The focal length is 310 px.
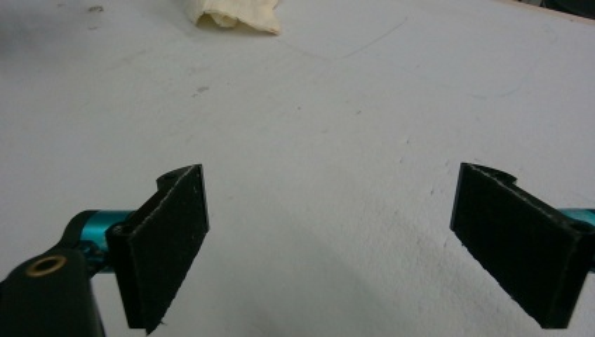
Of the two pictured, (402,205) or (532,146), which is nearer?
(402,205)

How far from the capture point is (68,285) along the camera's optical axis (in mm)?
52

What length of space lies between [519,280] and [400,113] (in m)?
0.166

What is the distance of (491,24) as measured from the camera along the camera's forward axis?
319mm

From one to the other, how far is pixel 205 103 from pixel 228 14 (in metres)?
0.118

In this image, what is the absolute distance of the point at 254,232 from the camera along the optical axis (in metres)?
0.161

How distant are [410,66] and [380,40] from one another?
53mm

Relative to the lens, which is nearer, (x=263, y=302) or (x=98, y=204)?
(x=263, y=302)

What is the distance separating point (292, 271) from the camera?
14.6 centimetres

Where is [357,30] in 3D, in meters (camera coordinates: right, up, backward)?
(0.062, 0.143, -0.315)

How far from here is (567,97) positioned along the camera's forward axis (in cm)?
23.3

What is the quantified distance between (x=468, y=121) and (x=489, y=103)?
0.032 metres

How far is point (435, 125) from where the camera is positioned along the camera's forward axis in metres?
0.214

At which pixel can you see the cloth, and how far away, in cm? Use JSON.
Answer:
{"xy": [235, 16], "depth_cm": 29.8}

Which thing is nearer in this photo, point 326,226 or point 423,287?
point 423,287

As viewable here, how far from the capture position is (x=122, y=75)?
26.7cm

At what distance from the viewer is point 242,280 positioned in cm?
14.4

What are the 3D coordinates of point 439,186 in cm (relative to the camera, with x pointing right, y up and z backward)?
(8.4, -1.1, -17.9)
